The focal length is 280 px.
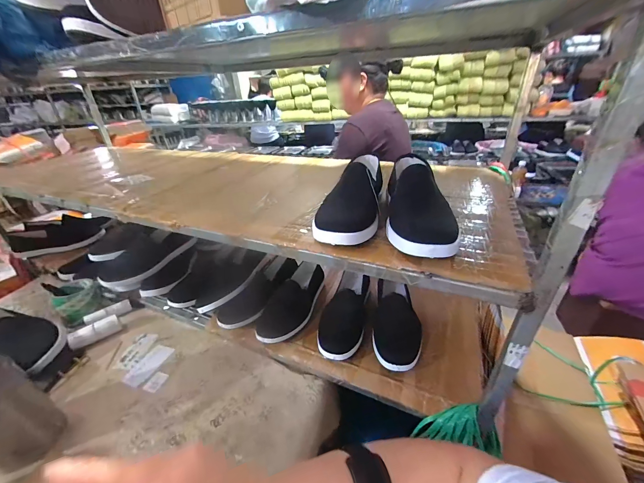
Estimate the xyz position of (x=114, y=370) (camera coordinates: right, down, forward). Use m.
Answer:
(-0.448, 0.279, 0.594)

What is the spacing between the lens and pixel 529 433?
0.690 metres

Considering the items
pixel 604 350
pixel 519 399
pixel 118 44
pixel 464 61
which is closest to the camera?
pixel 118 44

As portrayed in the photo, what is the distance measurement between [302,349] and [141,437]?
1.027 feet

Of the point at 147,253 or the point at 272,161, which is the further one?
the point at 272,161

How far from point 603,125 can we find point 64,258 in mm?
1497

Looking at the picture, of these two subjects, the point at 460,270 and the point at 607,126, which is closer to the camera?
the point at 607,126

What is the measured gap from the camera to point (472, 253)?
36.6cm

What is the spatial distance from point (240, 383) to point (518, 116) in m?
0.837

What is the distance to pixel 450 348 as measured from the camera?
58.2 cm

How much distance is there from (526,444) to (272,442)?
0.650m

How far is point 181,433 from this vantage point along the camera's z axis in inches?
19.14

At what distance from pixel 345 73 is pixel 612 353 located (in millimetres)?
1487

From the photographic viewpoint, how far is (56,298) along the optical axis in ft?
2.287

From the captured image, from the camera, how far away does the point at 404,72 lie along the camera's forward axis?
1.950 m

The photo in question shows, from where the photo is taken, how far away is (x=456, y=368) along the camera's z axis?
21.01 inches

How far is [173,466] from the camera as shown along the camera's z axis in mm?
187

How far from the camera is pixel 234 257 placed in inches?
30.65

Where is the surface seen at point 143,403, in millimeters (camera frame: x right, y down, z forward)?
(-344, 314, 532)

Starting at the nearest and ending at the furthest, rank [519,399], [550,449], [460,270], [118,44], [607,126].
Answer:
[607,126] → [460,270] → [118,44] → [550,449] → [519,399]

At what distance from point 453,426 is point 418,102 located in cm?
213.4

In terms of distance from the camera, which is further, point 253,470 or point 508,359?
point 508,359

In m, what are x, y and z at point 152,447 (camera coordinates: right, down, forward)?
(-0.287, 0.347, 0.464)
